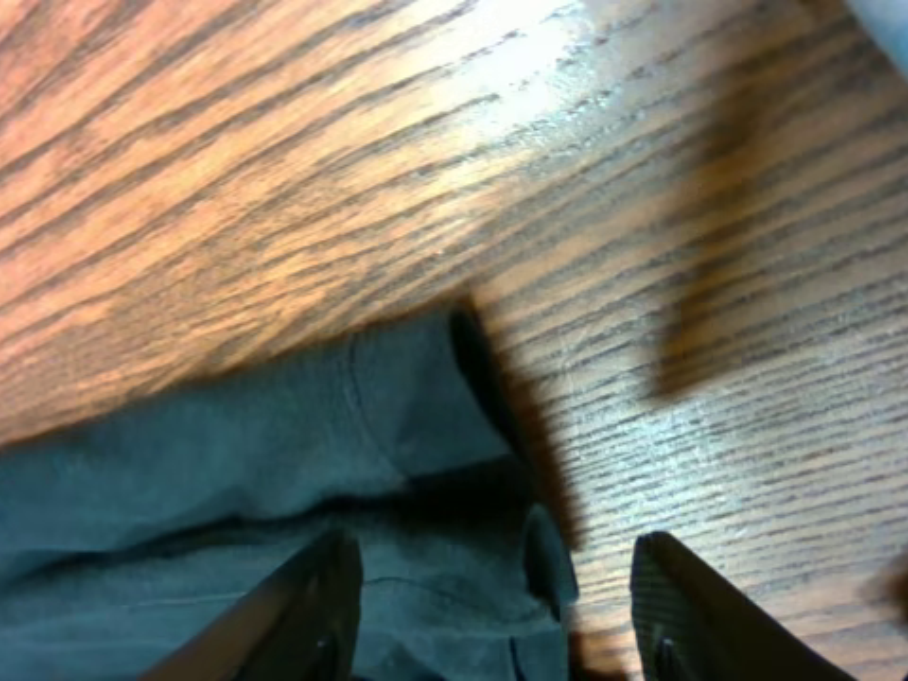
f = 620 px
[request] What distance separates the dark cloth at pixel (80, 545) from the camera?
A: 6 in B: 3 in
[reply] A
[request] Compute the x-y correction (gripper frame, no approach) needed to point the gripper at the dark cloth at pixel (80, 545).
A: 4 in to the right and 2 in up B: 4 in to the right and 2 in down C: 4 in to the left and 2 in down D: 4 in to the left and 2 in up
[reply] C
